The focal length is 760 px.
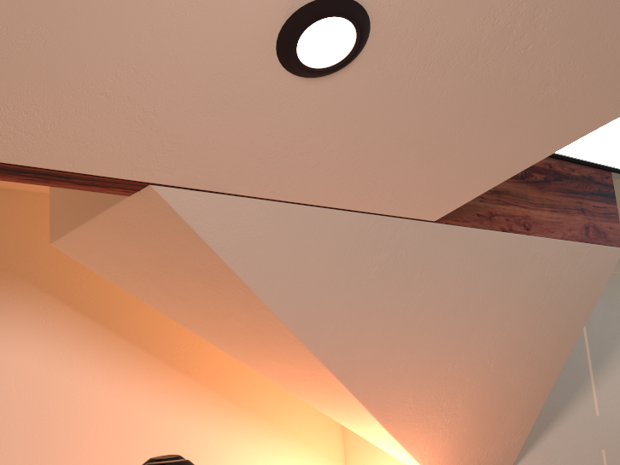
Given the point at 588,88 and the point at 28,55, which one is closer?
the point at 28,55

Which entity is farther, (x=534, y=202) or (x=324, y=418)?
(x=324, y=418)

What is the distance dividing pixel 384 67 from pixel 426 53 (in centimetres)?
12

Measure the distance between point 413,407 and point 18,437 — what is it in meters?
1.59

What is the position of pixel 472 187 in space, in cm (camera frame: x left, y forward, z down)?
(-55, 259, -15)

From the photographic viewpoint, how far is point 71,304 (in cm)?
317

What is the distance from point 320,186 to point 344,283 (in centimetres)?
42

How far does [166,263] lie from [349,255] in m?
0.60

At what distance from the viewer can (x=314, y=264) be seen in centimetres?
244

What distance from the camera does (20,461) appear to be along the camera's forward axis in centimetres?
289

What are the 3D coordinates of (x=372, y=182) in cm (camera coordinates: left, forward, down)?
(-19, 236, -15)

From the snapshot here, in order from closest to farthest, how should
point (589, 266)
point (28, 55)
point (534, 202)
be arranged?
1. point (28, 55)
2. point (534, 202)
3. point (589, 266)

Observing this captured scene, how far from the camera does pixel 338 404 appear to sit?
2988mm

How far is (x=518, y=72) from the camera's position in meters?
2.23

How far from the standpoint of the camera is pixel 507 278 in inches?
119

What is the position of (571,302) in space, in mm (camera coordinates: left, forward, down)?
(-1149, 3352, 309)

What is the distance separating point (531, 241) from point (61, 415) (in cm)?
201

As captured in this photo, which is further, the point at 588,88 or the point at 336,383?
the point at 336,383

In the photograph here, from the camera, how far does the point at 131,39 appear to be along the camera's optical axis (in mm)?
1678

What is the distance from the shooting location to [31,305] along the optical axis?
306 cm

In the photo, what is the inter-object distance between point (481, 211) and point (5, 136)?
174cm

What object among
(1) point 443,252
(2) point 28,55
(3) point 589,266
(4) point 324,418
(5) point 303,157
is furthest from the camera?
(4) point 324,418

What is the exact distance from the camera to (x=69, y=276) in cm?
319
